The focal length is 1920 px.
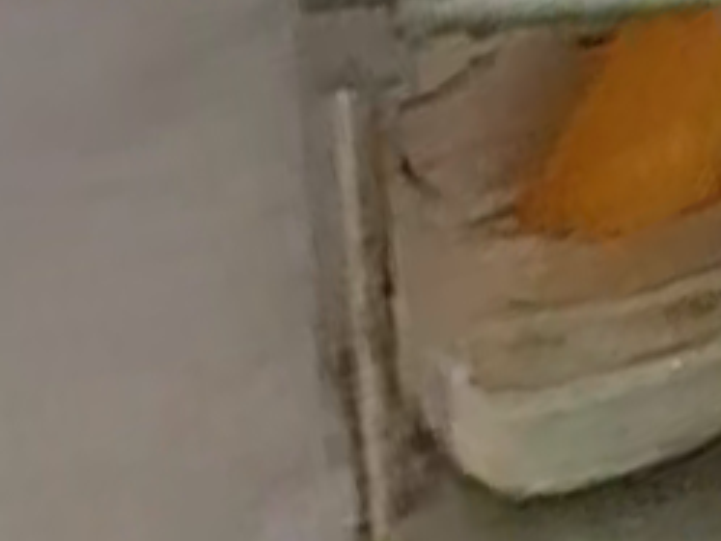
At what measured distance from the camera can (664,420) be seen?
21.96 inches

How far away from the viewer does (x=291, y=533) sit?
686 mm

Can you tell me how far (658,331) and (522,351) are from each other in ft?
0.131

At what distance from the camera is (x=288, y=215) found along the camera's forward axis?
2.071 ft

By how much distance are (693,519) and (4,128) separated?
0.796ft

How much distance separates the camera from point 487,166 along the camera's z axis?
0.611 meters

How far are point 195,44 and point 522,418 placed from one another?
14.5cm

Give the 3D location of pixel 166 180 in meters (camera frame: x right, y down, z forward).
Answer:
(-0.061, -0.028, 0.611)

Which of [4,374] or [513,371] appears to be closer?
[513,371]

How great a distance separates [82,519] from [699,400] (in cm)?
24.1

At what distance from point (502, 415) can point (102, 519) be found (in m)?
0.197

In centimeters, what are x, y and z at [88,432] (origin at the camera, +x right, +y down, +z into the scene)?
(-9.6, 5.8, 69.0)

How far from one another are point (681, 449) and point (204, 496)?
0.196 m

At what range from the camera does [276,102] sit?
59.0cm

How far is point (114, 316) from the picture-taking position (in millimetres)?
660

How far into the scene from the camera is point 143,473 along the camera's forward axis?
2.258 feet

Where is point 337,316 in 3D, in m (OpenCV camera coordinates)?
(-0.007, 0.014, 0.586)

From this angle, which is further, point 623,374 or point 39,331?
point 39,331

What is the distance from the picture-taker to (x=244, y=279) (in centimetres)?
65.0

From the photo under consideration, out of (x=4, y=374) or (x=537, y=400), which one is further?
(x=4, y=374)

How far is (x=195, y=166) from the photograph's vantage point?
608 mm
